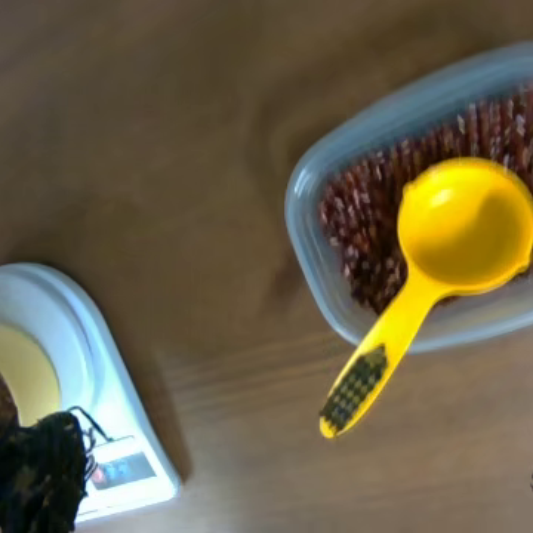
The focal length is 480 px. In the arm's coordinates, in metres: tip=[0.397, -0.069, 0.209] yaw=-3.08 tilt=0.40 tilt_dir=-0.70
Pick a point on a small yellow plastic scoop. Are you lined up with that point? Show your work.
Small yellow plastic scoop: pixel (468, 208)
Going straight down, the gripper lands at: (410, 293)
Gap right in the image: about 0.026 m
Gap up in the image: about 0.041 m
Image right, in the arm's axes = (cos(yaw), sin(yaw)) = (cos(-3.08), sin(-3.08)) = (-0.998, -0.062)
Image up, in the arm's axes = (-sin(yaw), cos(yaw)) = (0.062, -0.998)
Move = gap right * image right + gap up * image up = 0.026 * (-0.998, -0.062) + 0.041 * (0.062, -0.998) = (-0.023, -0.043) m
Target = tip + move = (0.397, -0.069) + (-0.023, -0.043) = (0.374, -0.112) m
Length of the move = sqrt((-0.023)^2 + (-0.043)^2) = 0.049 m
Lined up (within 0.02 m)? 0.049 >= 0.02, so no
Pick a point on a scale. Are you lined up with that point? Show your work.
Scale: pixel (24, 296)
Going straight down, the gripper lands at: (410, 293)
Gap right in the image: about -0.288 m
Gap up in the image: about -0.029 m
Image right, in the arm's axes = (cos(yaw), sin(yaw)) = (cos(-3.08), sin(-3.08)) = (-0.998, -0.062)
Image up, in the arm's axes = (-sin(yaw), cos(yaw)) = (0.062, -0.998)
Move = gap right * image right + gap up * image up = -0.288 * (-0.998, -0.062) + (-0.029) * (0.062, -0.998) = (0.286, 0.047) m
Target = tip + move = (0.397, -0.069) + (0.286, 0.047) = (0.683, -0.022) m
Length of the move = sqrt(0.286^2 + 0.047^2) = 0.290 m
Lined up (within 0.02 m)? 0.290 >= 0.02, so no
